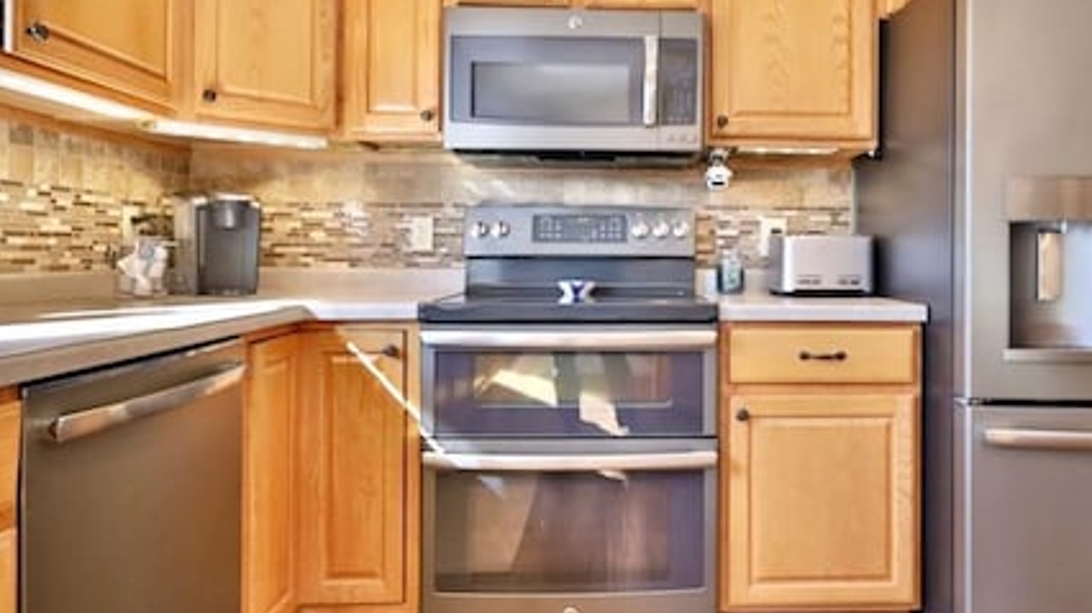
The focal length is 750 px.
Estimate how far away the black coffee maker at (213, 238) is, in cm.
209.8
